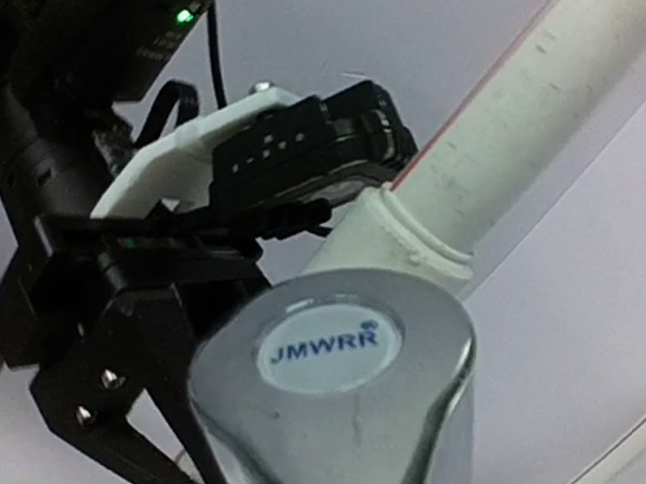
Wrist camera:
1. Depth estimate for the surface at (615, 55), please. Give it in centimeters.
Around 9.2 cm
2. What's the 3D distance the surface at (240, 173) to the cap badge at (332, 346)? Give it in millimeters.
Around 65 mm
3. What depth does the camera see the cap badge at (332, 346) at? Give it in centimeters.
Around 8.6 cm
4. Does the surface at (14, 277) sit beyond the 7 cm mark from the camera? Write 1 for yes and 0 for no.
1
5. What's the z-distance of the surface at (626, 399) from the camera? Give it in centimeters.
Around 54.5 cm
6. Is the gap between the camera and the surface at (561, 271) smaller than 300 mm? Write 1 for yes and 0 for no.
0
